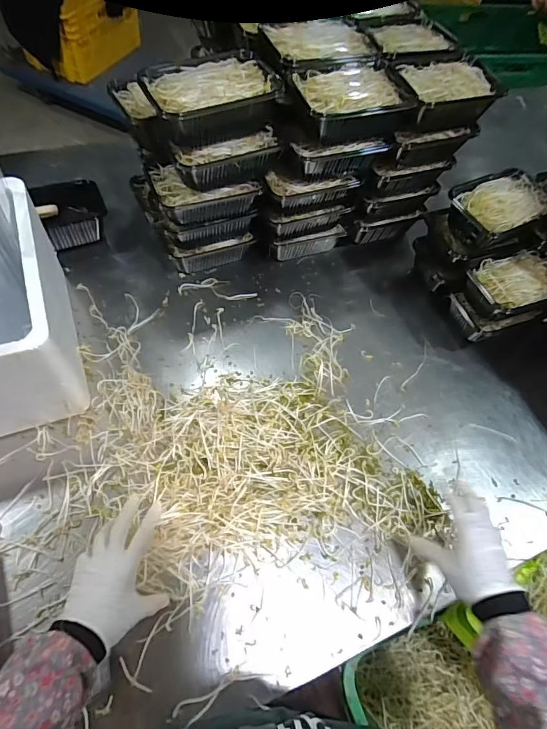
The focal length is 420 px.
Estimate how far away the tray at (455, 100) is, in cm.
70.7
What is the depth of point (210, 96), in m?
0.581
